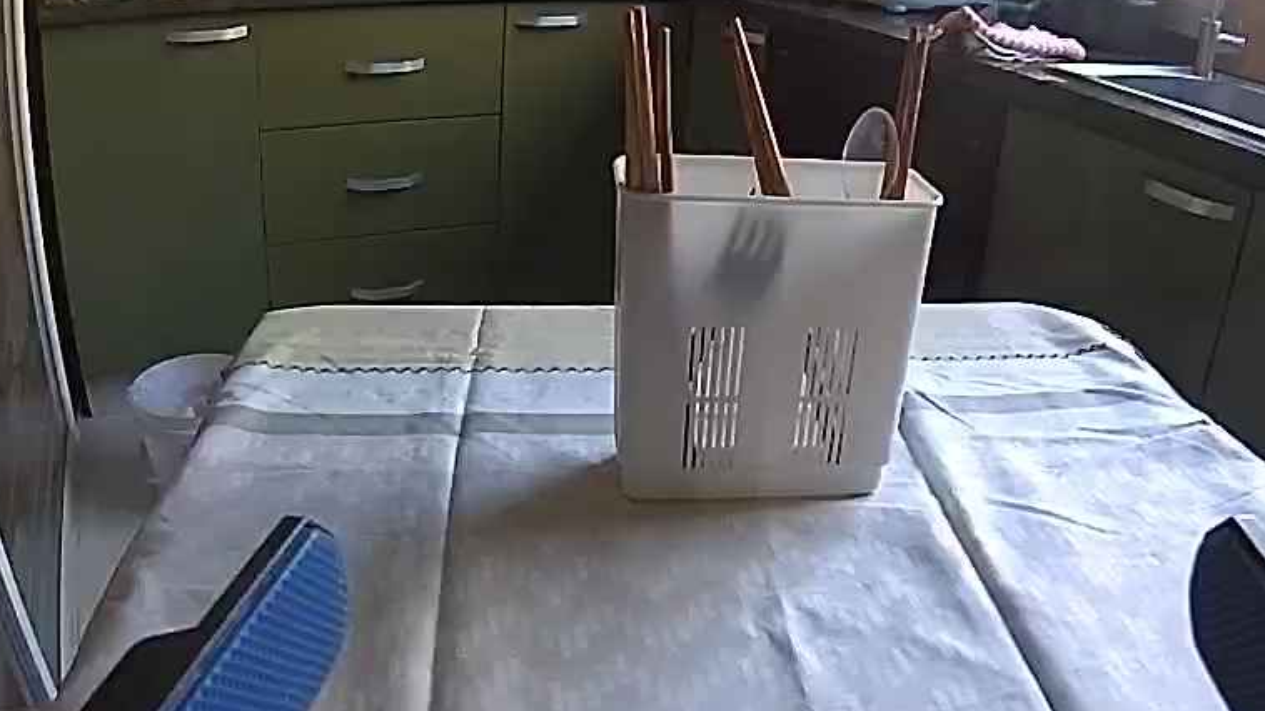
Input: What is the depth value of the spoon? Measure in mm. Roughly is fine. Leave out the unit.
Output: 499
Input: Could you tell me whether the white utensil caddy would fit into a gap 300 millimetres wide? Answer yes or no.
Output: Yes
